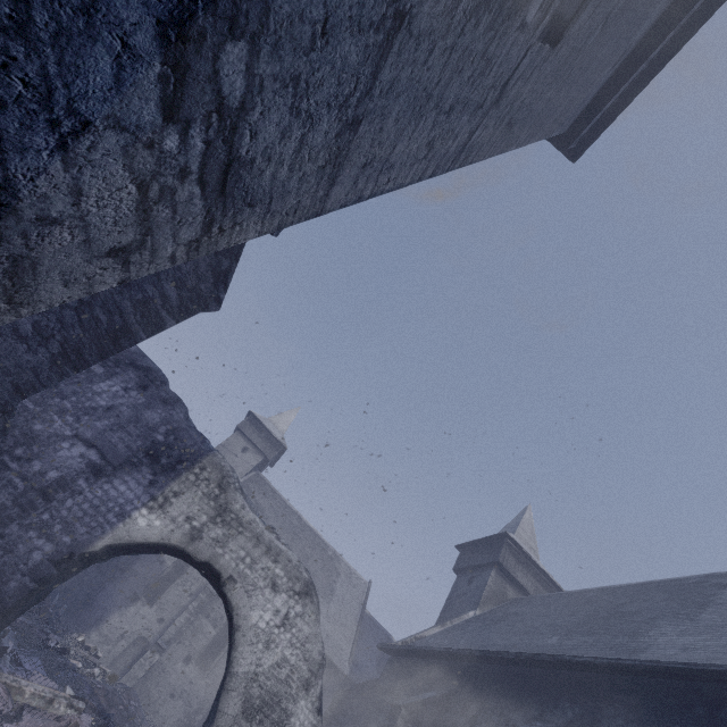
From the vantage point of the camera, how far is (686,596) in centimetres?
1065

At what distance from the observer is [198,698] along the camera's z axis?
17.8 metres

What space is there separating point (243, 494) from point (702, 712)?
29.3 ft

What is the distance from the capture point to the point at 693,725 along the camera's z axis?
6.29 meters

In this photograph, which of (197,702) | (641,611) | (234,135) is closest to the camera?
(234,135)

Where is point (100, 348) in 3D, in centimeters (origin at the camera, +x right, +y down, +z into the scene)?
(-320, -19, 443)

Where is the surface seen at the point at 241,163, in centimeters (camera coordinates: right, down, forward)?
(-58, -96, 174)

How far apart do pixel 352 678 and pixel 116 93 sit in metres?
27.4

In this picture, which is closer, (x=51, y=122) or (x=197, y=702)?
(x=51, y=122)

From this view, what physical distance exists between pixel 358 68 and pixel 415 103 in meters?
0.85

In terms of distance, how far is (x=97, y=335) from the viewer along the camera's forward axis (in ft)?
14.4

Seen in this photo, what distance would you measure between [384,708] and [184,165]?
690 inches

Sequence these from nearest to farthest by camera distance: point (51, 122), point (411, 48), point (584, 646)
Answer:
point (51, 122)
point (411, 48)
point (584, 646)

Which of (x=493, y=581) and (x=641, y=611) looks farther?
(x=493, y=581)

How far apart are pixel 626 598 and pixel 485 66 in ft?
53.2

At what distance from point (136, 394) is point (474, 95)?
23.0 ft

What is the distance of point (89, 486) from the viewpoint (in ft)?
18.6

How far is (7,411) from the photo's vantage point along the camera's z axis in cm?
383

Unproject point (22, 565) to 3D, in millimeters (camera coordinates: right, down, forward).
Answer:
(-4549, 2687, 4844)

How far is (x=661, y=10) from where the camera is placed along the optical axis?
7.06m

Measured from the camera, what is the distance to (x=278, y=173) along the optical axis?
2002mm

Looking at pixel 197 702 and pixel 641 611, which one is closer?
pixel 641 611

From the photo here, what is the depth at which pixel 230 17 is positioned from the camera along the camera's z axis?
4.03 ft
